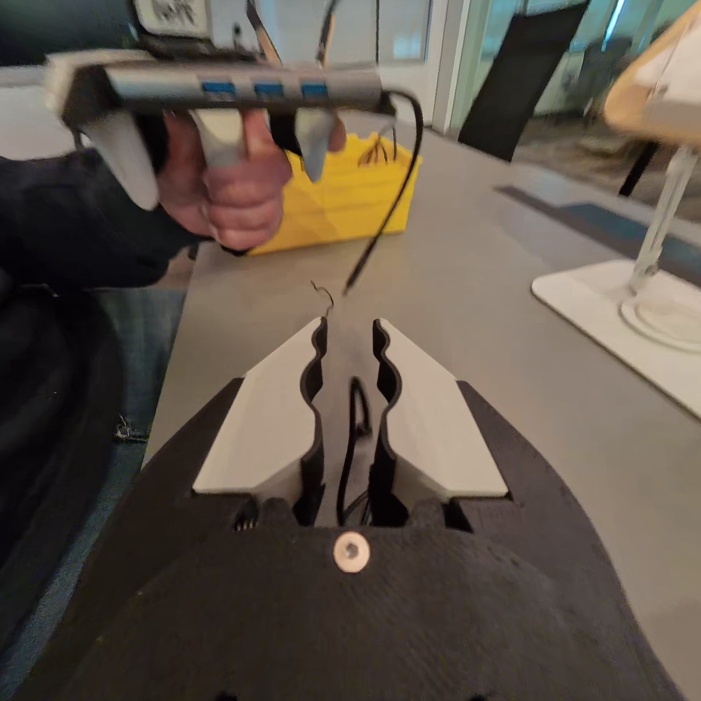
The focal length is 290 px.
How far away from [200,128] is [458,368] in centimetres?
26.0

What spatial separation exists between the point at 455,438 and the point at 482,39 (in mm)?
5827

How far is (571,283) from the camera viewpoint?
352mm

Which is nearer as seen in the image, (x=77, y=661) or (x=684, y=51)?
(x=77, y=661)

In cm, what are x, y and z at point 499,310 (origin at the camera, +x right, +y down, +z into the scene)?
(16.5, -4.4, 32.7)

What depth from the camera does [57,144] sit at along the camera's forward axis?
3.50m

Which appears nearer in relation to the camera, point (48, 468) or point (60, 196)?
point (48, 468)

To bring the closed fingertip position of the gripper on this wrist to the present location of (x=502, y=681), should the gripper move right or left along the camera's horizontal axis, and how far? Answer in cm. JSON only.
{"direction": "right", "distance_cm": 1.9}

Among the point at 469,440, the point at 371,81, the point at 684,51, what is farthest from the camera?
the point at 684,51

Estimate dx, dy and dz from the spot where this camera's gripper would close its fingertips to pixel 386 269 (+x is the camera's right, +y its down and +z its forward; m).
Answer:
(0.049, -0.094, 0.246)

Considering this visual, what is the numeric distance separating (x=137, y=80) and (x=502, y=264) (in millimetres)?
404

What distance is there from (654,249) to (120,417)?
56.2 cm

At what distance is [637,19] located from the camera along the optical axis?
13.704 feet

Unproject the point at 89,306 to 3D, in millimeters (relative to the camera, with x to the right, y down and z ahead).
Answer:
(-271, -45, 306)

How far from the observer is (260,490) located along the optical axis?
0.06 m

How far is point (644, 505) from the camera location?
0.605 feet

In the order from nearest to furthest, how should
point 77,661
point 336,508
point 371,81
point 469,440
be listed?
point 77,661 < point 469,440 < point 371,81 < point 336,508

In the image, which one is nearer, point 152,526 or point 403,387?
point 152,526

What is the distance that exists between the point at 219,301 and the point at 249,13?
1356 millimetres

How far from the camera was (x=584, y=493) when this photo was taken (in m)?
0.19

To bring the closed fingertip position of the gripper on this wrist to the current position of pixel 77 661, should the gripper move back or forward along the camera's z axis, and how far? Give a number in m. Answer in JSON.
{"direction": "back", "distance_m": 0.111}

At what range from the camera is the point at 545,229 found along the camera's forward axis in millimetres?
466

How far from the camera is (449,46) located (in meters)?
3.96

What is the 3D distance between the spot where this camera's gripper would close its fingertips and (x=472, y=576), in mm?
119

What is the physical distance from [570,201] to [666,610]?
62.4 cm

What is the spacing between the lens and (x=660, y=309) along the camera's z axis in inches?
11.84

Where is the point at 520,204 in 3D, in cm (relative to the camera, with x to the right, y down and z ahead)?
(31.5, -27.1, 54.5)
